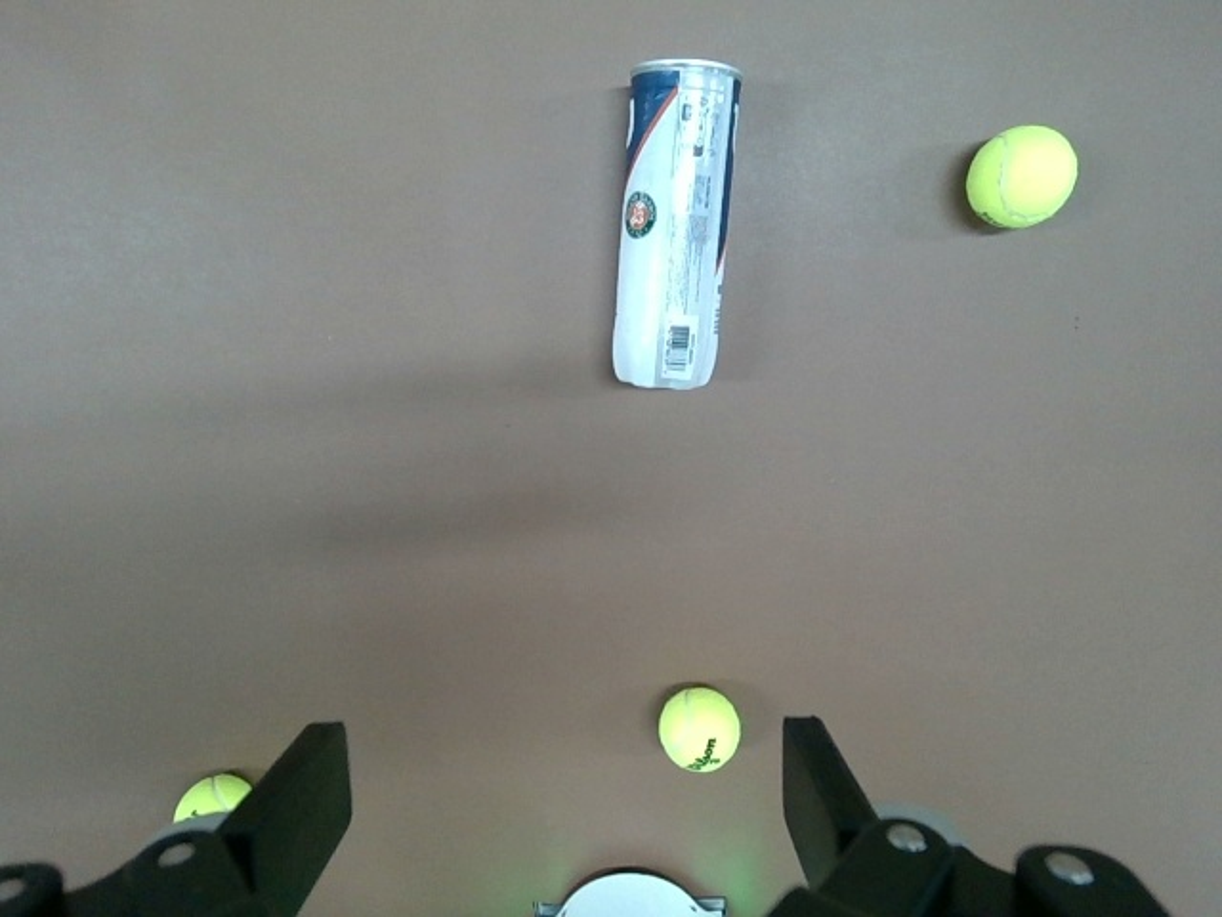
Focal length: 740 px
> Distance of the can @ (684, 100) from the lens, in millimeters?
469
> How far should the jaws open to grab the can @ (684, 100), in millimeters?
70
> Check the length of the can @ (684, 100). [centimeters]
20.8
